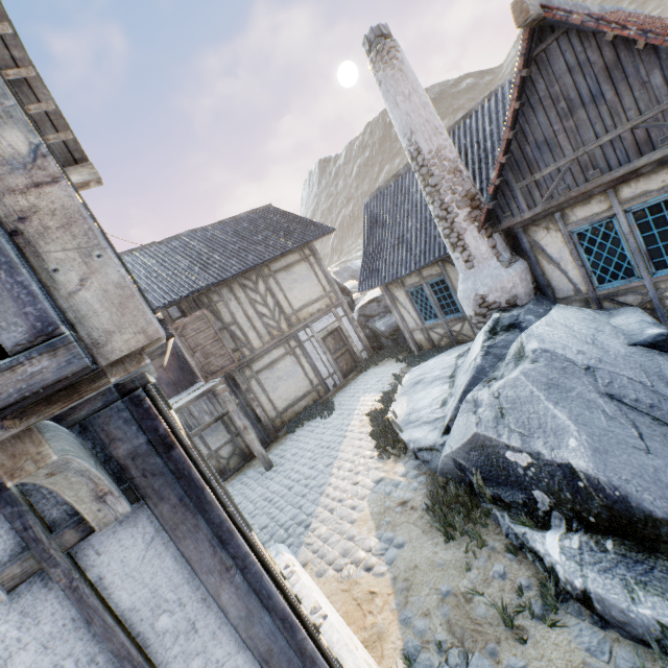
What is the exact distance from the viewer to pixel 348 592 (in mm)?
4711

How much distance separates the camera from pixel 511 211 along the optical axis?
700cm

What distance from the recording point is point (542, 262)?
722cm

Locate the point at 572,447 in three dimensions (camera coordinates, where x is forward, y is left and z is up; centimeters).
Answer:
(360, -257, -122)

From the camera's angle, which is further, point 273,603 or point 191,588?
point 273,603

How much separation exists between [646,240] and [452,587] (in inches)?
254

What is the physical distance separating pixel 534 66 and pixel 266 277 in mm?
9783

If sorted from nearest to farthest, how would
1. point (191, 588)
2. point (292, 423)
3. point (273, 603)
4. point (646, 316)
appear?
point (191, 588) → point (273, 603) → point (646, 316) → point (292, 423)

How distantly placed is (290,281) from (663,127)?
1089cm

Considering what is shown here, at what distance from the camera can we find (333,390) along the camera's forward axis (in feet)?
44.8

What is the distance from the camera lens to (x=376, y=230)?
12.2 meters

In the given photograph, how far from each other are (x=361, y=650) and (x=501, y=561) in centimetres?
206

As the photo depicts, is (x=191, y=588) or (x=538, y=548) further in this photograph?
(x=538, y=548)

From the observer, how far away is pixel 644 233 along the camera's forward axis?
5.82 meters

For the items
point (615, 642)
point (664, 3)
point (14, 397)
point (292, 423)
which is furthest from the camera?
point (664, 3)

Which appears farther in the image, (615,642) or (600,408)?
(600,408)

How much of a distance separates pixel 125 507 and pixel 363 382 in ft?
37.9

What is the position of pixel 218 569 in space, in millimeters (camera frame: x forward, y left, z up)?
(1713, 591, -1207)

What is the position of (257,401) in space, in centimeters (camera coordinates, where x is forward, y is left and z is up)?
(1200, 276, -242)

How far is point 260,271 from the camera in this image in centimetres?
1288

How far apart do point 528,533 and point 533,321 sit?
13.8ft

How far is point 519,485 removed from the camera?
434 cm

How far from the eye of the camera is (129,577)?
5.16ft
